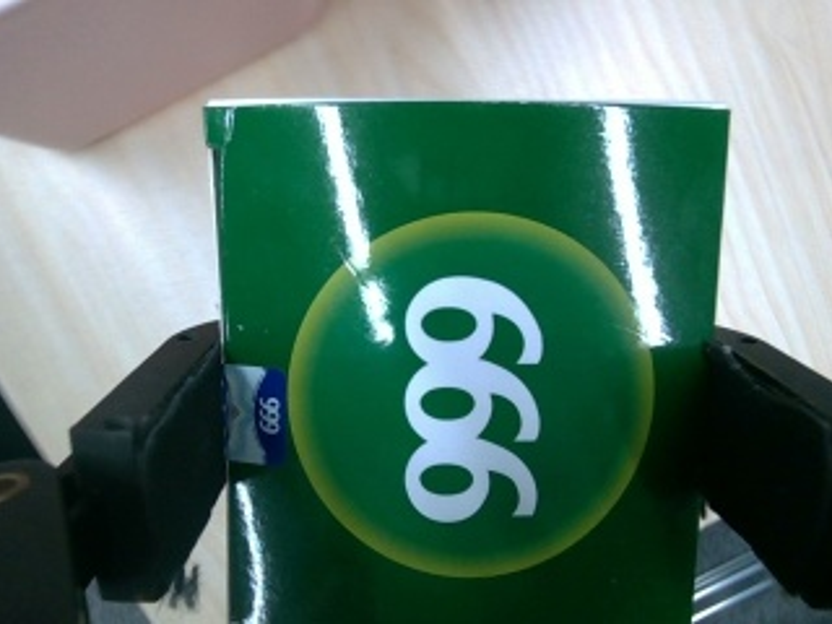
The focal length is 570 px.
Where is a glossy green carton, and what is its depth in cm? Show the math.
Location: (469, 243)
Edge pixels: (227, 362), (700, 362)
Size in pixels = 700 - 227 = 473 px
Physical size: about 6.6 cm
Depth = focal length * physical size / size in pixels = 570 * 6.6 / 473 = 8.0 cm
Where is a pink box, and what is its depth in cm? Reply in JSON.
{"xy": [40, 71], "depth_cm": 17.3}
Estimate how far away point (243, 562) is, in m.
0.083
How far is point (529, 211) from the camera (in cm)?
7.5
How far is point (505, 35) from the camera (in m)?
0.268
